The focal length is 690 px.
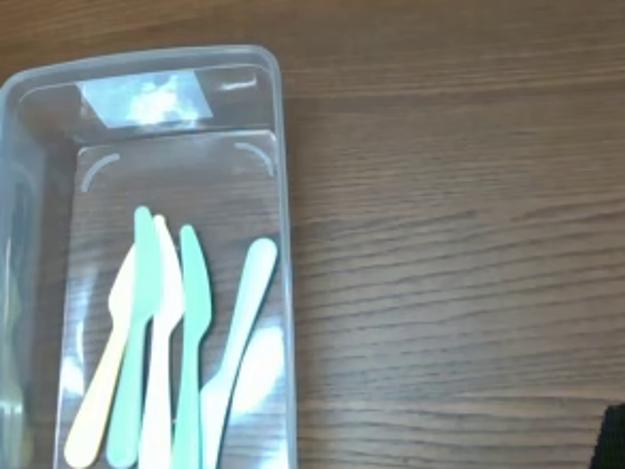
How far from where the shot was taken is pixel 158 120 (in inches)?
19.39

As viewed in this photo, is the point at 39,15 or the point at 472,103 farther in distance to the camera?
the point at 39,15

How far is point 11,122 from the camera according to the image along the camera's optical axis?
438 millimetres

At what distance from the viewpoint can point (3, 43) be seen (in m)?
0.563

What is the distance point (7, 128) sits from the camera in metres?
0.432

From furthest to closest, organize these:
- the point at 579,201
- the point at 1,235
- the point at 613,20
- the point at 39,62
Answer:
the point at 39,62, the point at 613,20, the point at 579,201, the point at 1,235

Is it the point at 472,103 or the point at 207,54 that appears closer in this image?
the point at 207,54

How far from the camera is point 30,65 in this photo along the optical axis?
552 millimetres

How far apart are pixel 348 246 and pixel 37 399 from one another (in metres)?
0.238

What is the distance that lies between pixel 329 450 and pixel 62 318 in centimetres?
20.5

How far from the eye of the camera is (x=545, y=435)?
438mm

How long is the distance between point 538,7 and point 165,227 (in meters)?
0.324

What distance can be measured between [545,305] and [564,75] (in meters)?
0.169

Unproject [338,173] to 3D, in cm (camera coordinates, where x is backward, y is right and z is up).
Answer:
(-49.9, 1.7, 4.4)

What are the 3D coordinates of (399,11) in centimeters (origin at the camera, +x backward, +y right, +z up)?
(-53.5, 6.7, 17.4)

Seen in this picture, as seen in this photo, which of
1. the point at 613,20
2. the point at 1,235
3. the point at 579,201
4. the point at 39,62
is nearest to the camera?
the point at 1,235

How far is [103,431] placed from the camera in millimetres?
458

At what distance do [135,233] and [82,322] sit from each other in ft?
0.239

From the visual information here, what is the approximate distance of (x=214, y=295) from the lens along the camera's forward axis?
1.561ft

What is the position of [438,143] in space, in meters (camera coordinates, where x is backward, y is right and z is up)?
(-0.499, 0.089, 0.066)

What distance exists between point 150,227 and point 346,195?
0.464 feet

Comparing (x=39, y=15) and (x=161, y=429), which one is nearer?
(x=161, y=429)

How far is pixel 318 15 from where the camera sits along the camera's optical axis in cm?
54.0
